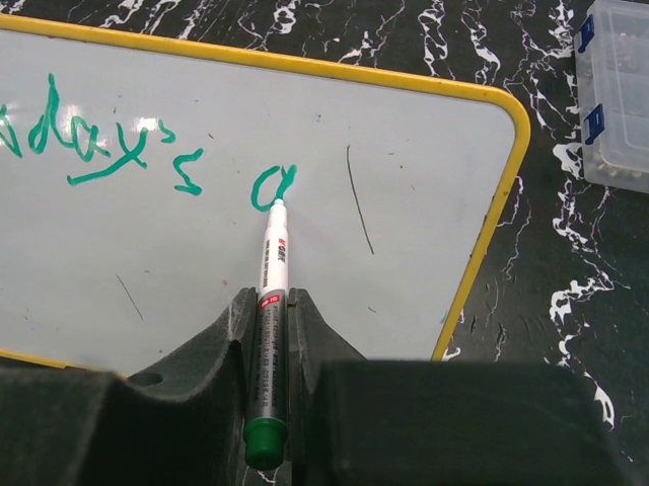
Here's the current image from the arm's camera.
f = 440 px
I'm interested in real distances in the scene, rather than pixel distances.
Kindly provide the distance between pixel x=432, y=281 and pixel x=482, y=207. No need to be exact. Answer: approximately 0.04m
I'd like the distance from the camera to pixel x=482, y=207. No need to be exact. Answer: approximately 0.20m
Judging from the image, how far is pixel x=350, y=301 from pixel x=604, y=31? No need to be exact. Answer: approximately 0.40m
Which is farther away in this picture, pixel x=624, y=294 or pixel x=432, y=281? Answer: pixel x=624, y=294
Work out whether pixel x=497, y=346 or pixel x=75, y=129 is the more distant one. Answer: pixel x=497, y=346
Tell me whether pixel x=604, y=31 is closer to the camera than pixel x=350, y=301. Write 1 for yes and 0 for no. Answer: 0
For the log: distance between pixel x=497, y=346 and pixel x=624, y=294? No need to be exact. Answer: approximately 0.12m
